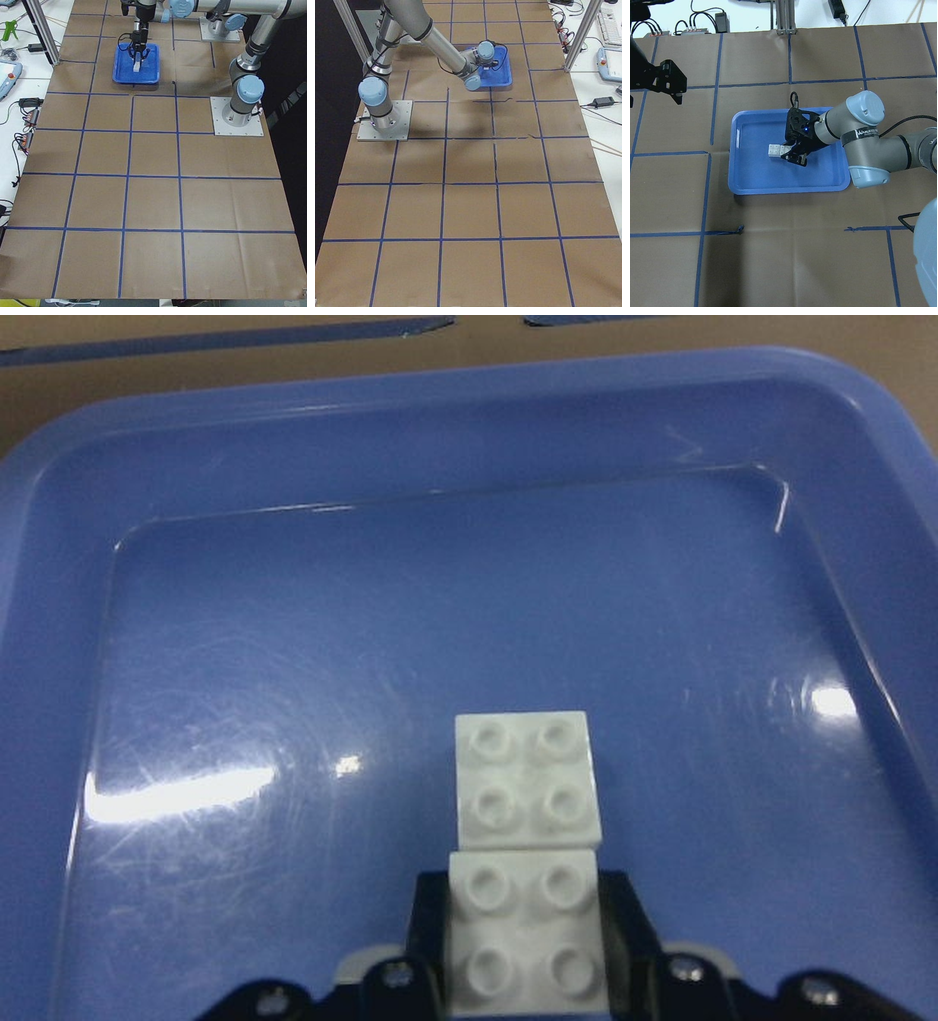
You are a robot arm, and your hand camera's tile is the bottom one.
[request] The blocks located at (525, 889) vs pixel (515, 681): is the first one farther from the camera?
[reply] No
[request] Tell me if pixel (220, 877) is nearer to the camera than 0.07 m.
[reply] No
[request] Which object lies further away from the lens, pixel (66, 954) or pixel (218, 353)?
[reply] pixel (218, 353)
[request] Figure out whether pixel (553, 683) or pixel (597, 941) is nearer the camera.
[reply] pixel (597, 941)
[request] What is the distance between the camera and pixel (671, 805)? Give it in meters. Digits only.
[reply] 0.176
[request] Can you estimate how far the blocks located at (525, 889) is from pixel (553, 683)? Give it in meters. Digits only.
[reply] 0.065
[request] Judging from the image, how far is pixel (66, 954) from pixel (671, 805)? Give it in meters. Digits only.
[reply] 0.150
